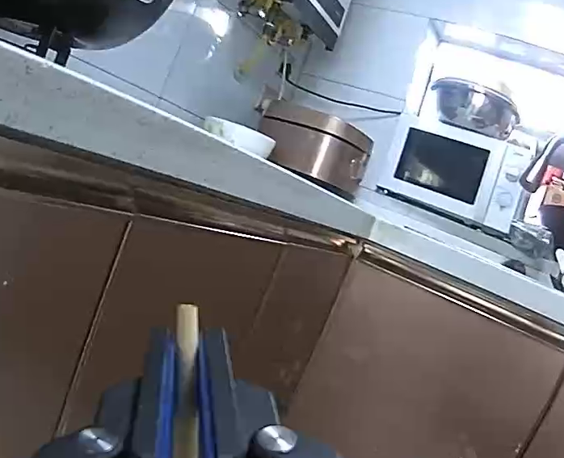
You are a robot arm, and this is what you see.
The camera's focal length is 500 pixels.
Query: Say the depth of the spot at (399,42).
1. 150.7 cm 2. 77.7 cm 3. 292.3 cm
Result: 1
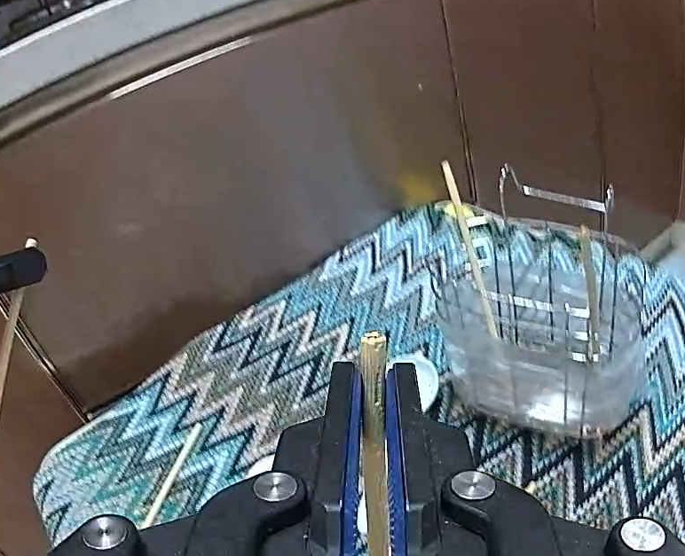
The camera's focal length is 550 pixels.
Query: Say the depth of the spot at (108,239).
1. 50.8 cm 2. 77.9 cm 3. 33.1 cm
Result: 1
